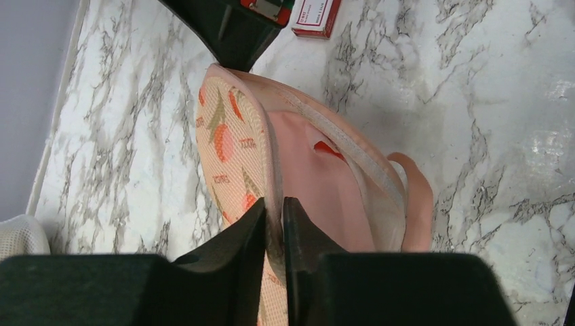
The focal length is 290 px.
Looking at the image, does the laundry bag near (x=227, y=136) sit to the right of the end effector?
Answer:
Nope.
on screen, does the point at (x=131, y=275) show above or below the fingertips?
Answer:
Below.
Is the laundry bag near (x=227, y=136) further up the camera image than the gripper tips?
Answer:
Yep.
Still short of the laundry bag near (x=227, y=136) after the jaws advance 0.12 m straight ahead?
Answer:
Nope.
